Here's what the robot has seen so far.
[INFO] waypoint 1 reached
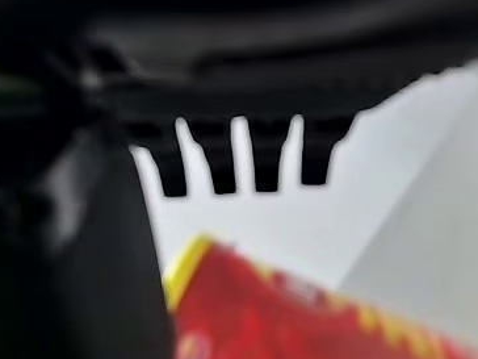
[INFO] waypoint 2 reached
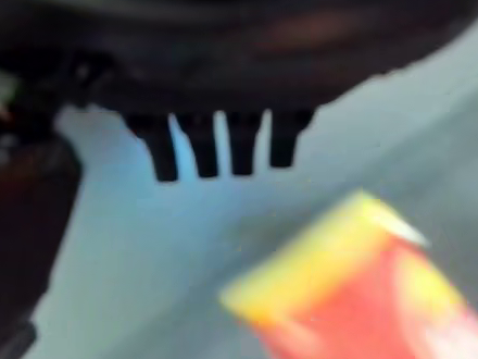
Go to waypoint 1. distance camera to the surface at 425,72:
6 cm
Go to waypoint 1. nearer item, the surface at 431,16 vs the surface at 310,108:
the surface at 431,16
